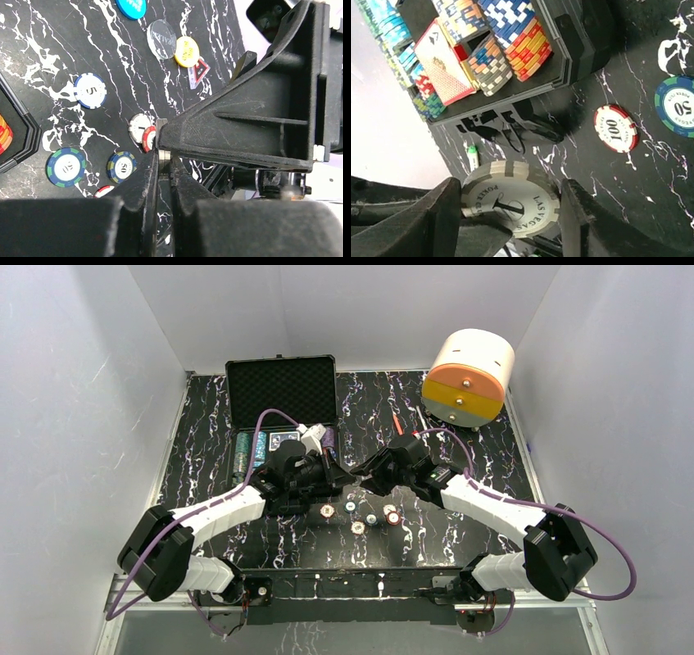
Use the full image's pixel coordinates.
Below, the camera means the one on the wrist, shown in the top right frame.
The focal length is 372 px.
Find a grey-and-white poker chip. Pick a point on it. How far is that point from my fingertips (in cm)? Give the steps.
Where the fingertips would meet: pixel (509, 187), depth ~ 14.9 cm
Grey-and-white poker chip: pixel (511, 197), depth ~ 14.3 cm
Ahead = object depth - fingertip depth = 14.3 - 14.9 = -0.6 cm
Right of the fingertips ~ 0.1 cm
Down from the fingertips ~ 0.3 cm
Total distance = sqrt(ahead**2 + right**2 + down**2) = sqrt((-0.6)**2 + 0.1**2 + 0.3**2) = 0.7 cm
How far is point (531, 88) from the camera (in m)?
0.251
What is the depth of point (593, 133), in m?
0.309
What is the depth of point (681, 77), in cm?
21.3
